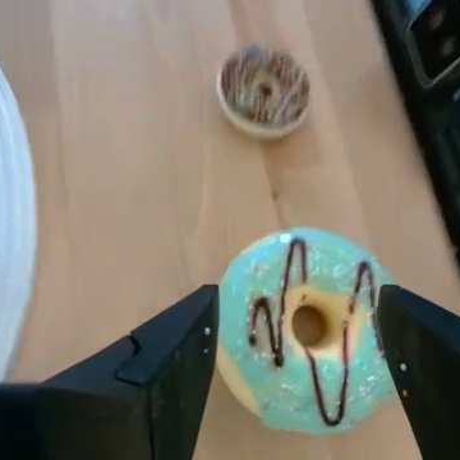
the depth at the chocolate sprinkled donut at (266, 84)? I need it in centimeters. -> 20
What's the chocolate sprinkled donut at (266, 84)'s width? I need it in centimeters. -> 4
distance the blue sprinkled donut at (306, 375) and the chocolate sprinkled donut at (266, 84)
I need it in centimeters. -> 14
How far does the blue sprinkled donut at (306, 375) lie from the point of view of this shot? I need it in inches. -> 6
